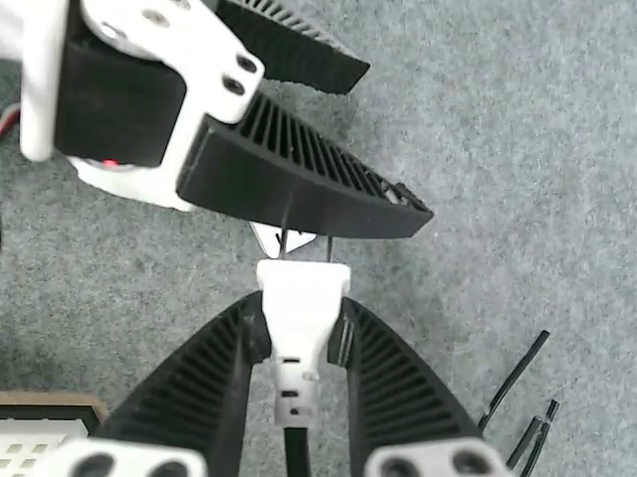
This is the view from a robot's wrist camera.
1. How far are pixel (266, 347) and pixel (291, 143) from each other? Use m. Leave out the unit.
0.053
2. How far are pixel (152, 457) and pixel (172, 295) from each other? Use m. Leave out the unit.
0.181
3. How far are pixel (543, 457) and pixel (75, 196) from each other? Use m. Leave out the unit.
0.353
